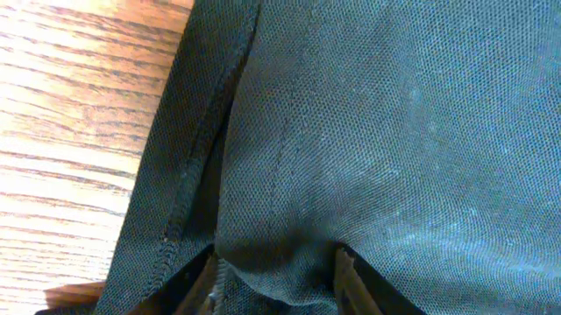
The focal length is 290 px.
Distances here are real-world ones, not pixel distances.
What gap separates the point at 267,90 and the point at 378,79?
33 millimetres

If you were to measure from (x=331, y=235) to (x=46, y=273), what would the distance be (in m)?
0.104

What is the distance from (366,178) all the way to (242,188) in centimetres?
3.9

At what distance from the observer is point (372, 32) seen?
0.082 metres

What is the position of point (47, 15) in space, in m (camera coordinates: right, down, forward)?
(-0.065, -0.040, 0.078)

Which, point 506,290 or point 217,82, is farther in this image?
point 506,290

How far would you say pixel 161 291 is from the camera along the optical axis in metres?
0.061

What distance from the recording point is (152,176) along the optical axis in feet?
0.295

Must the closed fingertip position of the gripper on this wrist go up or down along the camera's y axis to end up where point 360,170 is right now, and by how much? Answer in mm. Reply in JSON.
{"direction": "up", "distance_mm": 30}

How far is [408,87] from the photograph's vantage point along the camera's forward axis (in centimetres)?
8.7

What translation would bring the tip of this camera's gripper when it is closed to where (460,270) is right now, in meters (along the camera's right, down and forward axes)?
(0.067, 0.008, 0.008)

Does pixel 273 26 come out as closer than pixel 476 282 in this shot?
Yes

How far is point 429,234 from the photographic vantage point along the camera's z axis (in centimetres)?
9.7

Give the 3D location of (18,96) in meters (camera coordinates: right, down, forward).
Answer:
(-0.078, -0.018, 0.084)

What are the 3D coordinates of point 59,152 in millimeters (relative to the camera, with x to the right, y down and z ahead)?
(-71, -2, 90)

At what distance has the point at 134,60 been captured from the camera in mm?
85

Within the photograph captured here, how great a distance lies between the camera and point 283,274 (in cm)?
8.9

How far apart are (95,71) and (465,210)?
0.415 ft

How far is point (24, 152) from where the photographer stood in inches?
3.50

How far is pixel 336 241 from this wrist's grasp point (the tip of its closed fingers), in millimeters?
20

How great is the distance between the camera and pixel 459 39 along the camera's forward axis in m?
0.084

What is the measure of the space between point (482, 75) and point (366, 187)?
50 mm

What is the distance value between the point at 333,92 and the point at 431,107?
3.3cm

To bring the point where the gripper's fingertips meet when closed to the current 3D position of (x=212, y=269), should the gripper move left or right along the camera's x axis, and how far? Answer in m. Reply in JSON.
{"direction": "left", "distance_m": 0.018}
